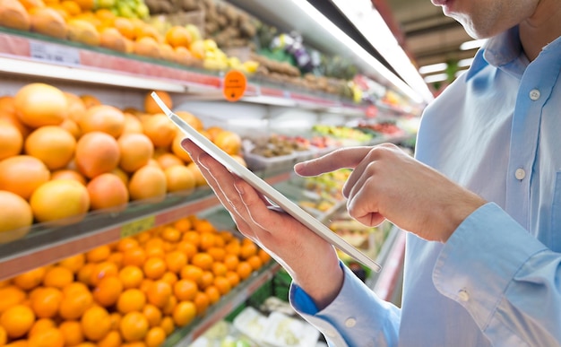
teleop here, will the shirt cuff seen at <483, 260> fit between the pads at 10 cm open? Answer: Yes.
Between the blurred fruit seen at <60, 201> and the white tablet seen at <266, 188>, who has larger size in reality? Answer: The white tablet.
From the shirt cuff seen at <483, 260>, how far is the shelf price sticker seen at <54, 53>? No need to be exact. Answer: Approx. 62 cm.
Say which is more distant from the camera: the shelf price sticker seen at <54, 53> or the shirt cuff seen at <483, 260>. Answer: The shelf price sticker.
